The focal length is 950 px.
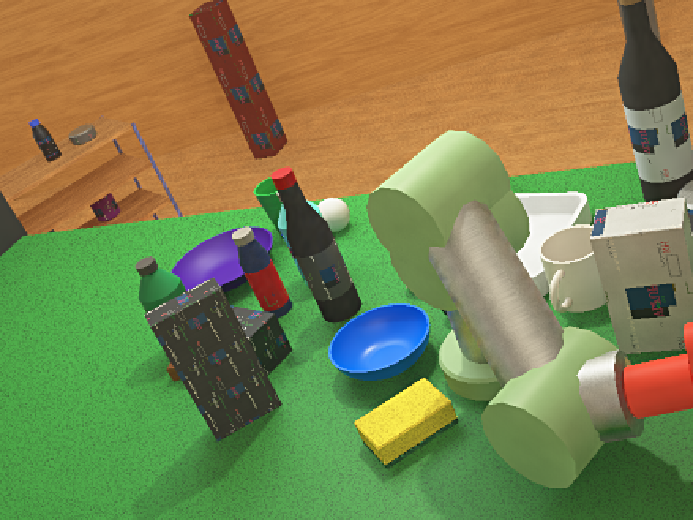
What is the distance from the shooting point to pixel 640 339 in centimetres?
105.8

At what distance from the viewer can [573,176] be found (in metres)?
1.460

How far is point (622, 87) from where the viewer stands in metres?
1.235

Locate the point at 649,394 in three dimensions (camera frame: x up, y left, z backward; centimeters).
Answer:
(-12.3, -27.9, -86.0)

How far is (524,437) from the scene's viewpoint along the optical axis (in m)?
0.892

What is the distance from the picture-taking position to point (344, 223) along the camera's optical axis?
5.135 feet

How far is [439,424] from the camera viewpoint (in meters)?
1.072

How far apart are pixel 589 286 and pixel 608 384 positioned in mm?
303

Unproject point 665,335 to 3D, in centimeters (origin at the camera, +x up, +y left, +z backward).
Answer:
(-8.4, -35.5, -104.5)

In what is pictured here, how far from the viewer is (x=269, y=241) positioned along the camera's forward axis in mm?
1583

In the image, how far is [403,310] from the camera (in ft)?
4.125

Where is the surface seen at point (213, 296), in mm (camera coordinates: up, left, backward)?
(-44, 158, -1146)

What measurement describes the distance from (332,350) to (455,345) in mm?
171

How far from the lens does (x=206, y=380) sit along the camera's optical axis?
118.2 cm

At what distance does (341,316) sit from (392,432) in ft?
1.033
